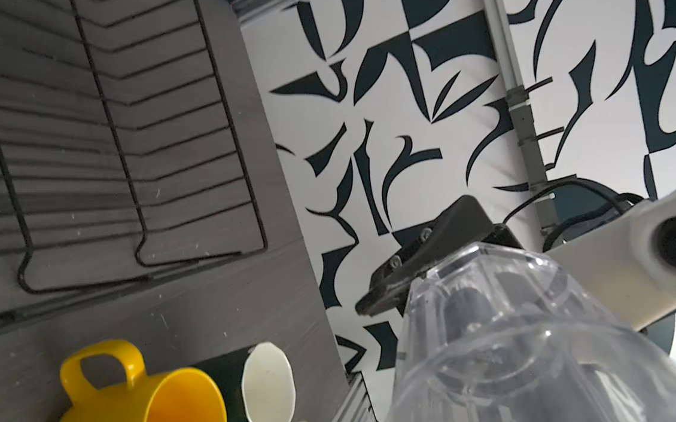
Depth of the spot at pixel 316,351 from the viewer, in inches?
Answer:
~27.7 in
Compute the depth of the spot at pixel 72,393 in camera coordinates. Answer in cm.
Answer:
~30.6 cm
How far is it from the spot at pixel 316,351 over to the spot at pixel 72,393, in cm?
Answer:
~44.3 cm
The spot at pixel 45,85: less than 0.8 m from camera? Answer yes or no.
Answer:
yes
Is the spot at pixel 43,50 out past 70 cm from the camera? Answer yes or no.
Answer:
no
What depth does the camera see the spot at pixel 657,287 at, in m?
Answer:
~0.140 m
